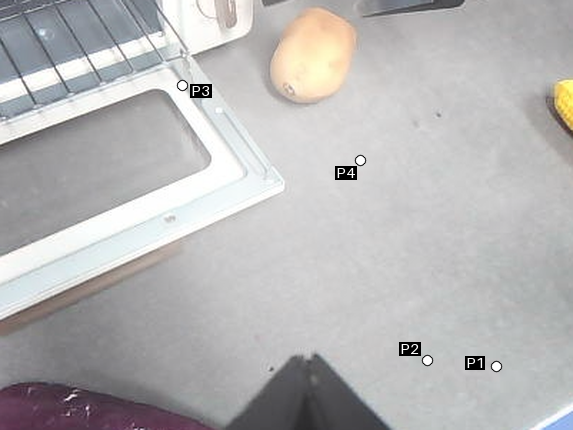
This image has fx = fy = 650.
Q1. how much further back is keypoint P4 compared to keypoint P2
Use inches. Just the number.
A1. 3.3

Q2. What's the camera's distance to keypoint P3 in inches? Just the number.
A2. 20.3

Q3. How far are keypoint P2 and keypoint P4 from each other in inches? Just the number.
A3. 7.0

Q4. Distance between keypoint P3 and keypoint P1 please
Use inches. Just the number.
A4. 12.6

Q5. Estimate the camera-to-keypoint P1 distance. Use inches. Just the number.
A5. 18.2

